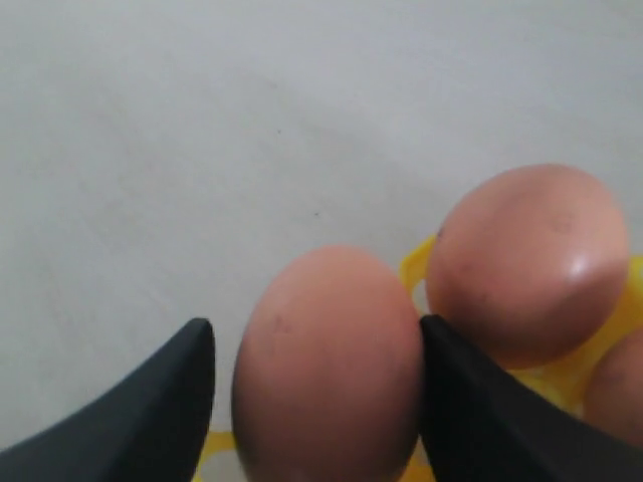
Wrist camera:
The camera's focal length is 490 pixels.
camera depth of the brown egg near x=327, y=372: 9.2 cm
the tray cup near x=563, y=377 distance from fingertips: 7.0 cm
